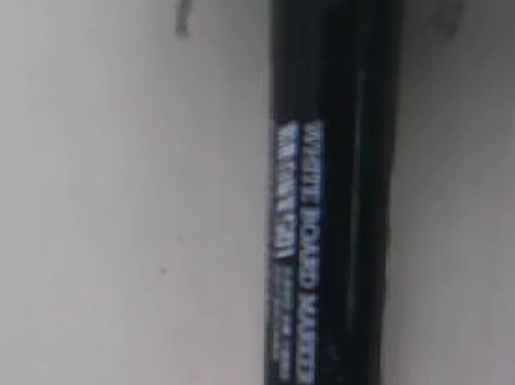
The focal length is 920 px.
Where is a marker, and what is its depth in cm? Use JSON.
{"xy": [324, 271], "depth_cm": 9.5}
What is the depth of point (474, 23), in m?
0.114
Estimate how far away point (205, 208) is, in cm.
12.6
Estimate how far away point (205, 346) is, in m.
0.134
